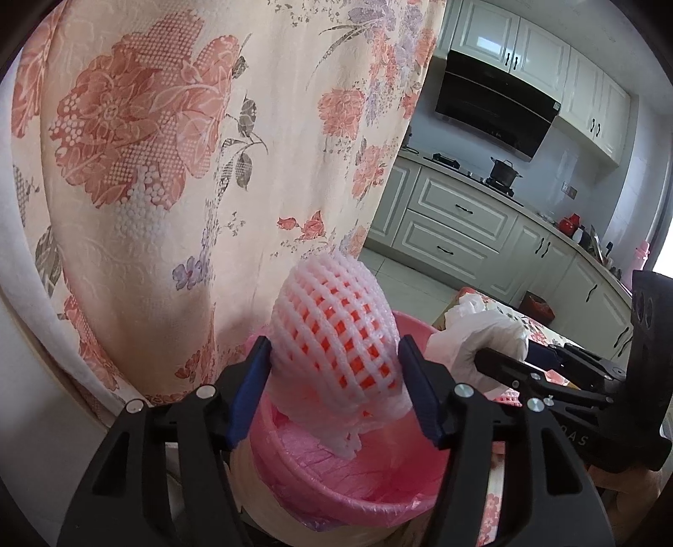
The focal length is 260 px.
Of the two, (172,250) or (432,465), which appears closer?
(172,250)

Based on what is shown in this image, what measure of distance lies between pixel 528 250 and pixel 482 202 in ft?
1.613

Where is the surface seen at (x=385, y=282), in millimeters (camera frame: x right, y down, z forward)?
(325, 34, 1666)

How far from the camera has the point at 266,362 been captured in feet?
0.354

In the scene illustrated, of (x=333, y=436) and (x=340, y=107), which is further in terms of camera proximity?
(x=340, y=107)

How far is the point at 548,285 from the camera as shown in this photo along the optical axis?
57.55 inches

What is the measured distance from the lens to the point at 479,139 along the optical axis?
1.669 meters

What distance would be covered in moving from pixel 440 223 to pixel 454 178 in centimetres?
33.0

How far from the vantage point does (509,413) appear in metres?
0.064

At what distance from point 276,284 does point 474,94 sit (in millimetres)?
2044

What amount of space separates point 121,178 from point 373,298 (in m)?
0.133

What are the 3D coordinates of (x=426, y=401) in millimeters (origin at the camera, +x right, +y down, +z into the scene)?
(32, 43, 79)

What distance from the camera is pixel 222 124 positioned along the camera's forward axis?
12.4 cm

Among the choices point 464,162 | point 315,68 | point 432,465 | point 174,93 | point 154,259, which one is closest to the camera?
point 174,93

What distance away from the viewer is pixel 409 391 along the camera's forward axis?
0.314ft

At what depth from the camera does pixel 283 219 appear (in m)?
0.286

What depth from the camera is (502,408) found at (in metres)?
0.067
